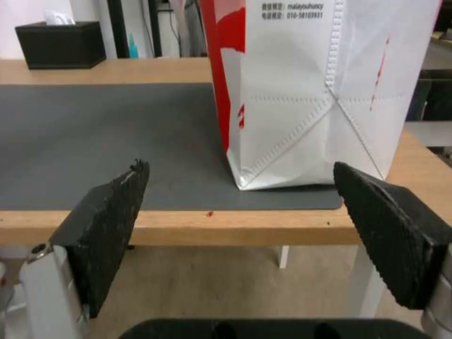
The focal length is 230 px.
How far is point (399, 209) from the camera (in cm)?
8.5
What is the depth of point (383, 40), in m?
0.233
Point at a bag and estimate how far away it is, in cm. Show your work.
Position in the image: (292, 94)
Edges: (215, 95), (412, 95)
Apparent span = 412 − 215 = 197 px
True span ≈ 23.0 cm
Distance from the camera = focal length × true span / apparent span = 230 × 23.0 / 197 = 26.9 cm
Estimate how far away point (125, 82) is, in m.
0.618
